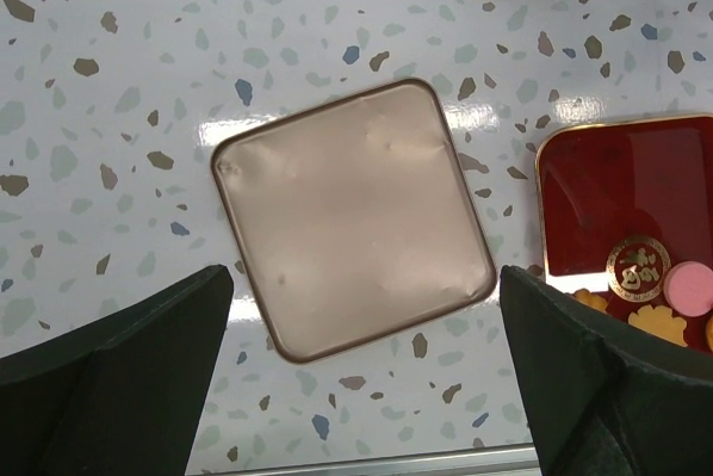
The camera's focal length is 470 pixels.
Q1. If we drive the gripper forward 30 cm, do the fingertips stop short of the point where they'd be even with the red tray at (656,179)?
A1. no

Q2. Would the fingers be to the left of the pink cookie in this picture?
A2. yes

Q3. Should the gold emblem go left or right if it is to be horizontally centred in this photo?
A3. left

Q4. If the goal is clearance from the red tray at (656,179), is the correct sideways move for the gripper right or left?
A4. left

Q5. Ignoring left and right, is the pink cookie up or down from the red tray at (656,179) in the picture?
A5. down

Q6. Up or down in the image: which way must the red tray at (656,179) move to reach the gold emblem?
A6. down

